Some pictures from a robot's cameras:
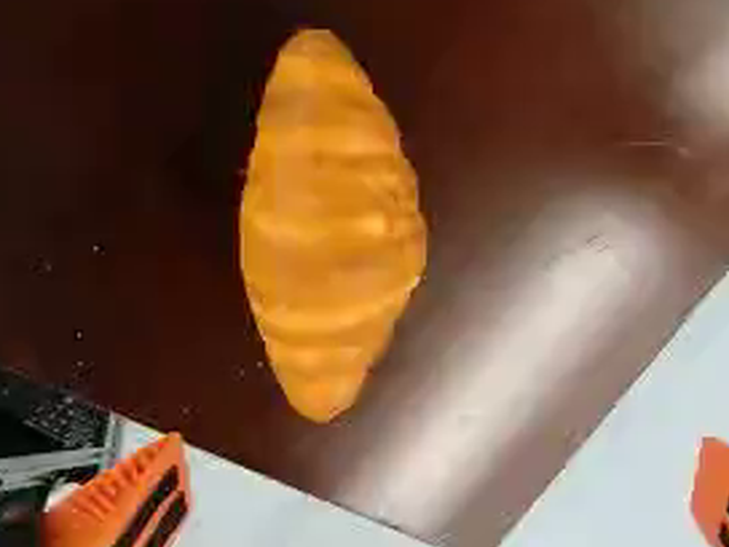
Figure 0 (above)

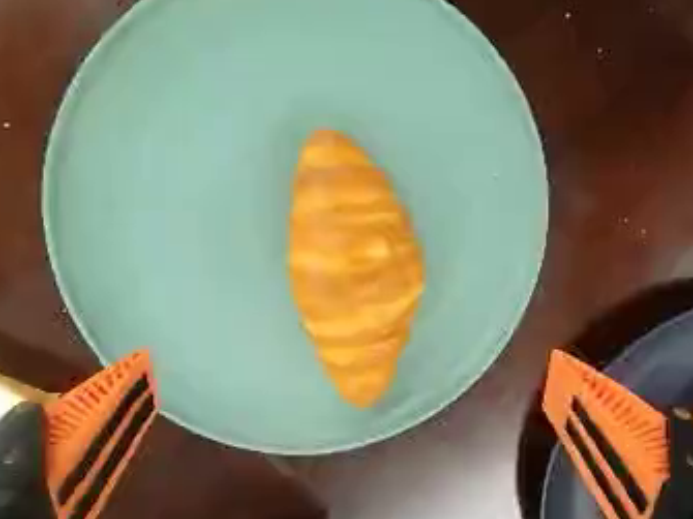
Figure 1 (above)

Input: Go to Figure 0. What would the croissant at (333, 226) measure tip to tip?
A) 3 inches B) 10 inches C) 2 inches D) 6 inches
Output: D)
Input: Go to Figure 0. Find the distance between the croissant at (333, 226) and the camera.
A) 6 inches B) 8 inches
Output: B)
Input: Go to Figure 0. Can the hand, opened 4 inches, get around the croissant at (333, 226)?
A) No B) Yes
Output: B)
